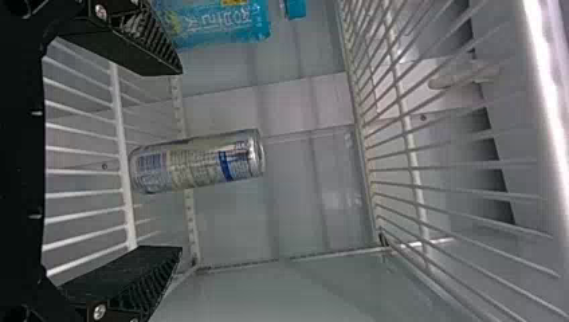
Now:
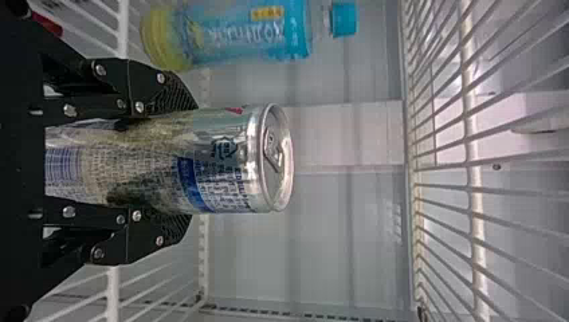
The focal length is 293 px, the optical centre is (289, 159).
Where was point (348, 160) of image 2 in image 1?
[308, 126]
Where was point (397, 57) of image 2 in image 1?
[338, 36]
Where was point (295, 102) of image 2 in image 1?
[258, 81]
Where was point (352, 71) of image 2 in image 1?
[302, 51]
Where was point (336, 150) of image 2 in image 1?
[298, 118]
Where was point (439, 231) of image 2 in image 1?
[387, 173]
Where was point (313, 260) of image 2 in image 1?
[290, 215]
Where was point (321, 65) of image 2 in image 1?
[276, 48]
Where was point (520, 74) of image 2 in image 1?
[430, 44]
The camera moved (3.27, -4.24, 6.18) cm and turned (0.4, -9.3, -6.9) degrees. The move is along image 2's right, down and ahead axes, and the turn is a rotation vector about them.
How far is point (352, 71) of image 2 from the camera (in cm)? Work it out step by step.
In image 1: (302, 51)
Lens distortion: small
With the camera's turn undone = (302, 51) rotated by (-0.4, 9.3, 6.9) degrees = (363, 56)
Parallax in y = 56 - 71 = -15 px
Pixels from centre = 56 - 159 = -103 px
Depth = (focal length * move down - pixels from centre * move ahead) / parallax = (293 * (-4.24) - (-103) * 6.18) / (-15) = (-1242.32 - (-636.54)) / (-15) = -605.78 / (-15) = 40.4 cm
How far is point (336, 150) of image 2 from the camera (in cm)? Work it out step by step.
In image 1: (298, 118)
Lens distortion: small
With the camera's turn undone = (298, 118) rotated by (-0.4, 9.3, 6.9) degrees = (351, 124)
Parallax in y = 124 - 150 = -26 px
Pixels from centre = 124 - 159 = -35 px
Depth = (focal length * move down - pixels from centre * move ahead) / parallax = (293 * (-4.24) - (-35) * 6.18) / (-26) = (-1242.32 - (-216.3)) / (-26) = -1026.02 / (-26) = 39.5 cm
